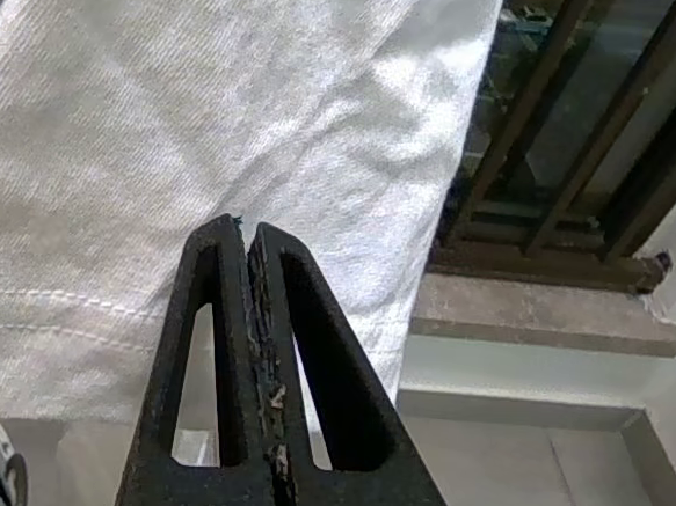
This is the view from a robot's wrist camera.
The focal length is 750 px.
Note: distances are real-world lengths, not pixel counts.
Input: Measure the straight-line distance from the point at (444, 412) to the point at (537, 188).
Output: Roughly 1.3 feet.
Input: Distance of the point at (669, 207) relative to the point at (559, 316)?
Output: Around 0.7 feet, point to point.
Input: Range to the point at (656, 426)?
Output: Roughly 4.4 feet from the viewpoint.
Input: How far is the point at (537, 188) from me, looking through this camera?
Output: Around 3.9 feet.
